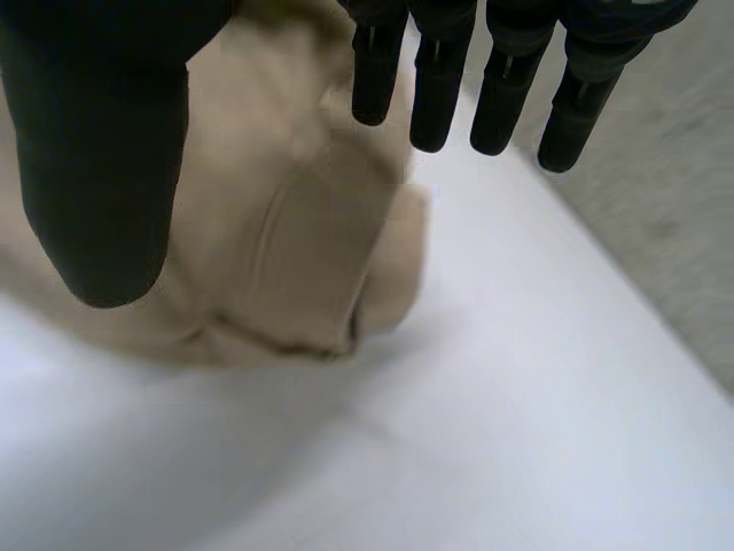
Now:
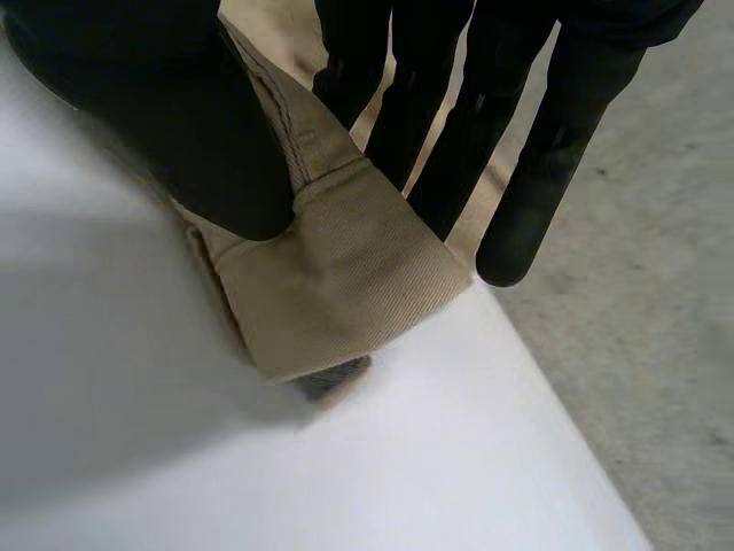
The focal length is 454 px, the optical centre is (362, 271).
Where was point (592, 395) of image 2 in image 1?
[702, 324]
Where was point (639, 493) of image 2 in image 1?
out of view
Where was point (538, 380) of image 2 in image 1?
[647, 316]
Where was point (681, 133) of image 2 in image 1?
out of view
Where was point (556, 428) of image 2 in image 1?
[664, 354]
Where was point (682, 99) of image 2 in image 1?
out of view
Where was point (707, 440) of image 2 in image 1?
out of view
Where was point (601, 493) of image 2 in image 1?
[713, 405]
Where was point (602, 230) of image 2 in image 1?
[698, 178]
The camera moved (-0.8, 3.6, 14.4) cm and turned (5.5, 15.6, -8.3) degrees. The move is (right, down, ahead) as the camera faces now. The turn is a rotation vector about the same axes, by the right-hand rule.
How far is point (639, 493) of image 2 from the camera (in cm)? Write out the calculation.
Same point in image 1: out of view, so can't triangulate
Depth by eye: about 45.7 cm
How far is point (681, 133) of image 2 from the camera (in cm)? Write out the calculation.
Same point in image 1: out of view, so can't triangulate
Depth by eye: about 44.2 cm
